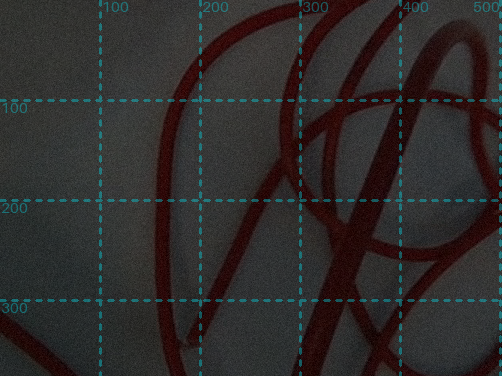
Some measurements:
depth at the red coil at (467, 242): 15.3 centimeters.
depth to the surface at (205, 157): 13.7 centimeters.
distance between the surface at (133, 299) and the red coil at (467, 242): 8.2 centimeters.
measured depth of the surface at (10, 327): 12.0 centimeters.
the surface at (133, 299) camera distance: 12.9 centimeters.
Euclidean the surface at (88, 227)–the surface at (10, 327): 2.4 centimeters.
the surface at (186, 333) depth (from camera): 13.2 centimeters.
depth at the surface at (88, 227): 12.7 centimeters.
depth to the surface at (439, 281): 15.3 centimeters.
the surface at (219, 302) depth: 13.5 centimeters.
